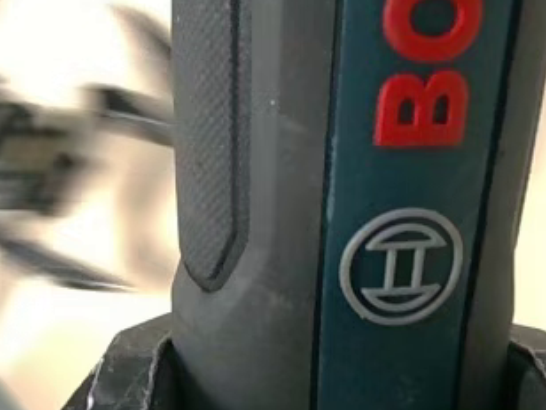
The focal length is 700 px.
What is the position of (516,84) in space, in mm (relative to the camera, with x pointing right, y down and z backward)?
(21, -10, -61)

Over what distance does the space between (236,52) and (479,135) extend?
0.87 inches

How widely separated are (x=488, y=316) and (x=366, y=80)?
0.027 meters

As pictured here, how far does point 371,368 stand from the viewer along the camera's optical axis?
0.064m

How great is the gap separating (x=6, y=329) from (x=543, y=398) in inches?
14.95

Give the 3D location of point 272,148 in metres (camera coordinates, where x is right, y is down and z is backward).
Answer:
(0.000, -0.005, -0.061)

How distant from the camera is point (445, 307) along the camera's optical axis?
0.064 metres

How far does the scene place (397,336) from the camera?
6.4 cm

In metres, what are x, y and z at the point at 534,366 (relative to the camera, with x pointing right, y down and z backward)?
(0.027, 0.017, -0.072)

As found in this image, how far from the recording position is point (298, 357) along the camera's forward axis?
0.064 m

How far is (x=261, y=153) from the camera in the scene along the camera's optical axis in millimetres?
61

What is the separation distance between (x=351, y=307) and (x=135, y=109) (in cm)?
29.5

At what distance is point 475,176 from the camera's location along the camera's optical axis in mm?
62

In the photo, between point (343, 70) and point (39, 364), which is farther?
point (39, 364)

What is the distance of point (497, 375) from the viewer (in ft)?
0.239

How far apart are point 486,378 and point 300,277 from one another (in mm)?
24

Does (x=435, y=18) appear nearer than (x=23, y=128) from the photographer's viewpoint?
Yes

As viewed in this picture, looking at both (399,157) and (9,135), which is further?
(9,135)

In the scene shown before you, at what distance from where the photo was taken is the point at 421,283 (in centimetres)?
6.2

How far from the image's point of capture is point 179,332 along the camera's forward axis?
2.89 inches
